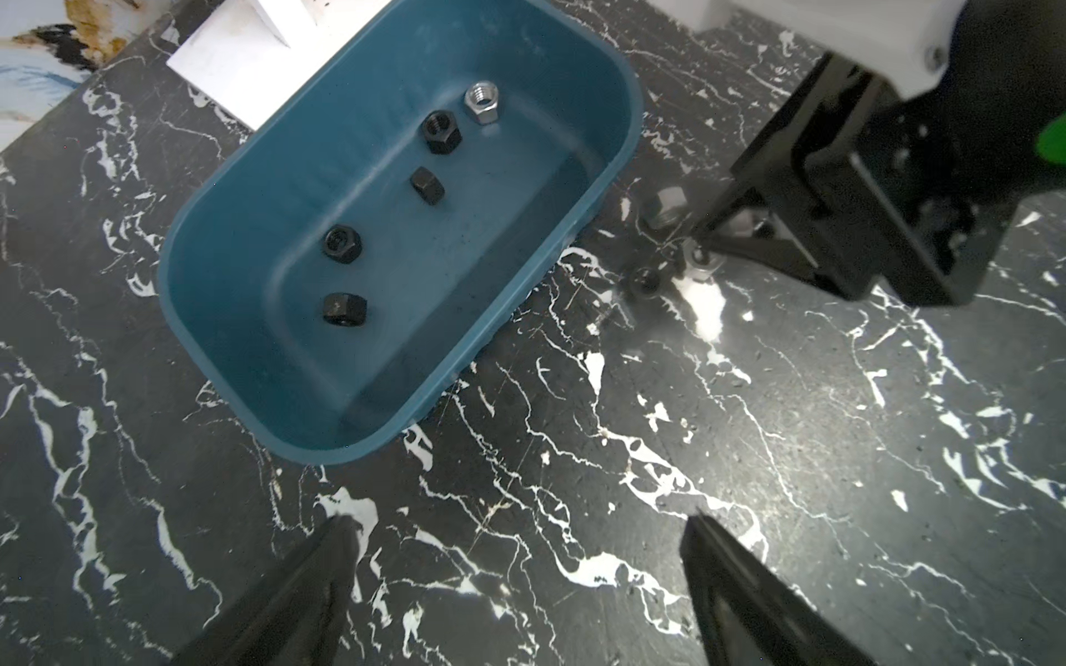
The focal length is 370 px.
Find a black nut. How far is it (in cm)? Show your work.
Position in the image: (442, 135)
Endpoints: (434, 111), (447, 153)
Apparent size = √((447 - 434)² + (153 - 111)²) = 44 px
Actual size ≈ 2.8 cm
Distance from the camera = focal length × actual size / apparent size = 370 × 2.8 / 44 = 23.5 cm
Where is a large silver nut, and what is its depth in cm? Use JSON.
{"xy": [664, 209], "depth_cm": 21.4}
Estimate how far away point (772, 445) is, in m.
0.202
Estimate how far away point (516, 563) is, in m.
0.200
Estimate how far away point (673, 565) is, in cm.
19.3
